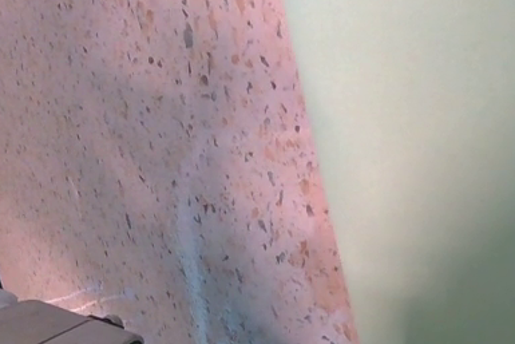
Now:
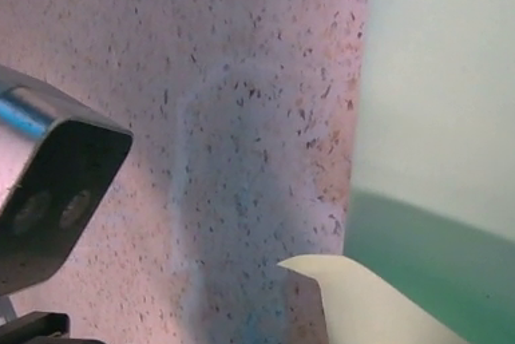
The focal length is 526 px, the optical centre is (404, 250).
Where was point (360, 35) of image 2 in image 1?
[298, 128]
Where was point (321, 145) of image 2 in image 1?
[292, 258]
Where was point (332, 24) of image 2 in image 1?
[265, 121]
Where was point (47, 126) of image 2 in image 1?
moved
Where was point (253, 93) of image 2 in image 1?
[207, 207]
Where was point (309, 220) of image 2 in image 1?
[302, 342]
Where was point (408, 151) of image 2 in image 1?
[389, 258]
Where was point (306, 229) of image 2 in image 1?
out of view
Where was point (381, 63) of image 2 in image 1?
[330, 158]
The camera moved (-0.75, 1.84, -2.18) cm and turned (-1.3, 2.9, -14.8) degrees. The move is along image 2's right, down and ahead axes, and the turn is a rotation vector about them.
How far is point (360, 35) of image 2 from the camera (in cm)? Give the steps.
Same point in image 1: (298, 128)
Lens distortion: small
Corrected for the turn = (298, 128) rotated by (1.3, -2.9, 14.8) degrees = (307, 87)
Disparity in x = 307 - 360 = -53 px
Pixels from centre = 307 - 404 = -97 px
Depth = (focal length × move right - pixels from centre × move ahead) / disparity = (526 × (-0.75) - (-97) × (-2.18)) / (-53) = (-394.5 - 211.46) / (-53) = -605.96 / (-53) = 11.4 cm
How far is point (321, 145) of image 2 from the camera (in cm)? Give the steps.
Same point in image 1: (292, 258)
Lens distortion: small
Corrected for the turn = (292, 258) rotated by (1.3, -2.9, 14.8) degrees = (267, 214)
Disparity in y = 214 - 145 = 69 px
Pixels from centre = 214 - 250 = -36 px
Depth = (focal length × move down - pixels from centre × move ahead) / disparity = (526 × 1.84 - (-36) × (-2.18)) / 69 = (967.84 - 78.48) / 69 = 889.36 / 69 = 12.9 cm
